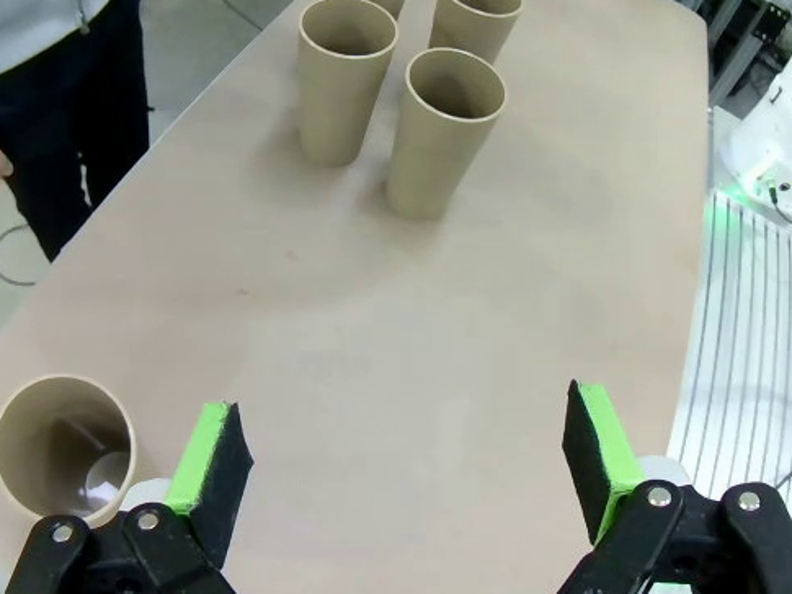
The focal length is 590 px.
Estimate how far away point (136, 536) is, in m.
0.085
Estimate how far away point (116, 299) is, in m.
0.501
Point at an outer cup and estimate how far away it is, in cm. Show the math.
Pixel: (454, 97)
Edges: (397, 127), (483, 143)
Apparent size = √((483 - 397)² + (143 - 127)²) = 87 px
Actual size ≈ 7.5 cm
Depth = focal length · actual size / apparent size = 590 · 7.5 / 87 = 50.9 cm
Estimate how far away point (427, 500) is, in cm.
44.4
